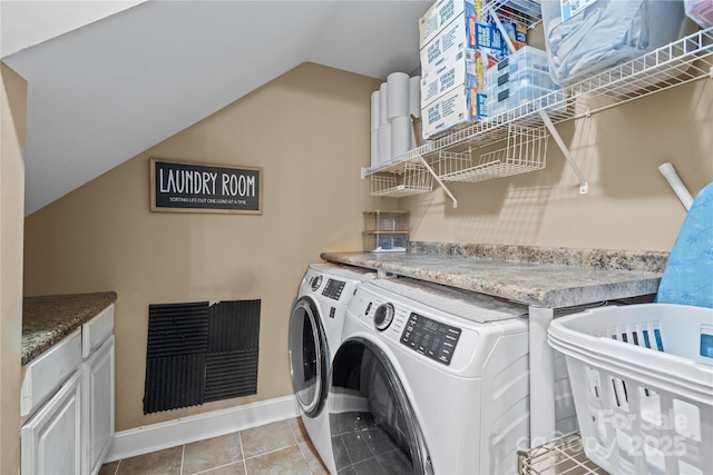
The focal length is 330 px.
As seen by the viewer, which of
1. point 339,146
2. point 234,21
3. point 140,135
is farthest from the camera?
point 339,146

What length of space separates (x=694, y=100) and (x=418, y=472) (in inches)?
55.1

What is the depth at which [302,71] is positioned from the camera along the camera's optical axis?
2.31 metres

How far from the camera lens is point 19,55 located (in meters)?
0.78

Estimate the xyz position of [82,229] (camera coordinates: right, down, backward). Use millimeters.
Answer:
(-1488, -42, -1774)

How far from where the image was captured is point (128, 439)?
1829 mm

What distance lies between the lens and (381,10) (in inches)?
72.7

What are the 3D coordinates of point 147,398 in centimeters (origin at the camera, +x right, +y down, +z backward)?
(-121, 94, -189)

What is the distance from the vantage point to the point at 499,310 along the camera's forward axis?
960 millimetres

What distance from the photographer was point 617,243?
4.03ft

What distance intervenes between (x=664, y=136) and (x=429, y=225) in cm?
133

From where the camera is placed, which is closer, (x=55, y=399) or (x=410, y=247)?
(x=55, y=399)

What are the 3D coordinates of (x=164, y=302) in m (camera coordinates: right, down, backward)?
(-1.14, 0.38, -1.94)

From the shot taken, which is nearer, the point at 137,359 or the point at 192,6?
the point at 192,6

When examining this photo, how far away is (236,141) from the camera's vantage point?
6.98 feet

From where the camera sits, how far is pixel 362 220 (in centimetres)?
252

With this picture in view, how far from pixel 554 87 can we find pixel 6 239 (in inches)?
71.8

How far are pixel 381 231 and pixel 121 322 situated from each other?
5.59ft

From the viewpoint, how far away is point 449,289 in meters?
1.28

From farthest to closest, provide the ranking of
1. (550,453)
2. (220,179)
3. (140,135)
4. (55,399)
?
(220,179) > (140,135) > (55,399) > (550,453)

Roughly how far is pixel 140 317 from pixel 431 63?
6.92 ft

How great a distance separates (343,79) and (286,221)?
3.82ft

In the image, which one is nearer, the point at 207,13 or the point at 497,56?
the point at 207,13
